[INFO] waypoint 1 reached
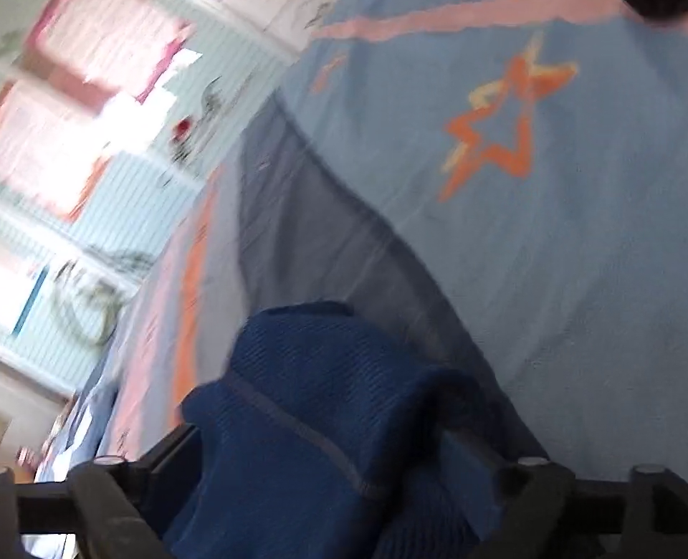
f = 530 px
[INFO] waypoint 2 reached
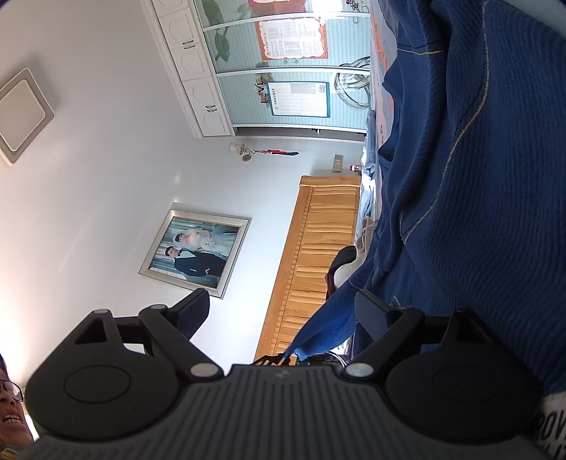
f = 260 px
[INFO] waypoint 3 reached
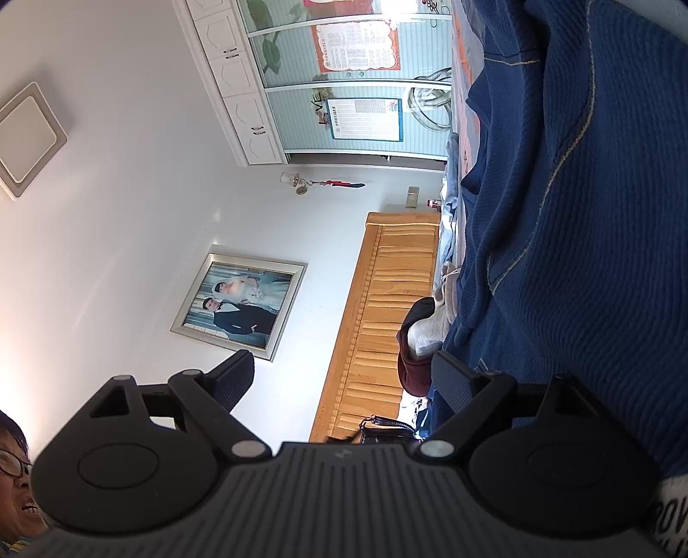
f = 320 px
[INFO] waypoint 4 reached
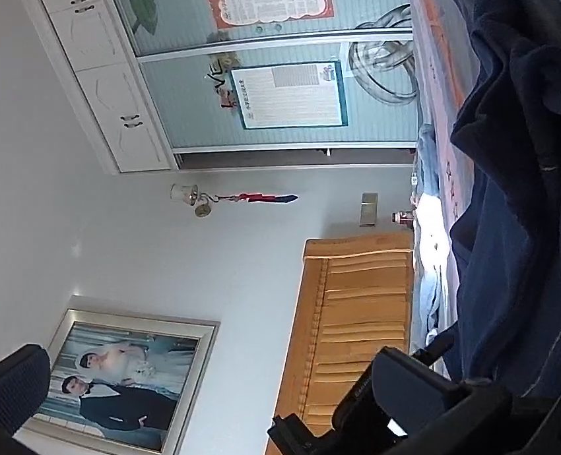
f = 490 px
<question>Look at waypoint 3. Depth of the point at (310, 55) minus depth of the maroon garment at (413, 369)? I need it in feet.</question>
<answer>4.5 ft</answer>
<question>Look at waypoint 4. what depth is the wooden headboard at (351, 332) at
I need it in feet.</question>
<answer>6.6 ft</answer>
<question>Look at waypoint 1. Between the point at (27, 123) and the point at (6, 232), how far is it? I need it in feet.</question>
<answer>1.7 ft</answer>
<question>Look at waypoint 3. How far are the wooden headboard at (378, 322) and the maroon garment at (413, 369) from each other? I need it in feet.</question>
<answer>3.8 ft</answer>
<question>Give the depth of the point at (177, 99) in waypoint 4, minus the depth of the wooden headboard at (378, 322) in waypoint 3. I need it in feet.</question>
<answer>3.4 ft</answer>
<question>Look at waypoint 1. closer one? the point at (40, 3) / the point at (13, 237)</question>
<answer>the point at (40, 3)</answer>
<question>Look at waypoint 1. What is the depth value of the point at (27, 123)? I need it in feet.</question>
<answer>6.6 ft</answer>
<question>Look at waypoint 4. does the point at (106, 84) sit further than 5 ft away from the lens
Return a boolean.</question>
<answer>true</answer>
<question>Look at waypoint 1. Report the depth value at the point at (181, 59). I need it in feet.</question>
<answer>6.8 ft</answer>
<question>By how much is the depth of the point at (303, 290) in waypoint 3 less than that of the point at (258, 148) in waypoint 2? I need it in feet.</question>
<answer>2.1 ft</answer>
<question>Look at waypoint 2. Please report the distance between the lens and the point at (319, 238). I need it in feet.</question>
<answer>6.4 ft</answer>
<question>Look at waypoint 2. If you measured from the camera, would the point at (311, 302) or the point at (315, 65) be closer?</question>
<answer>the point at (311, 302)</answer>
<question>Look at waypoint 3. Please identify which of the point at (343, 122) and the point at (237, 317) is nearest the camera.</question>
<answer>the point at (237, 317)</answer>
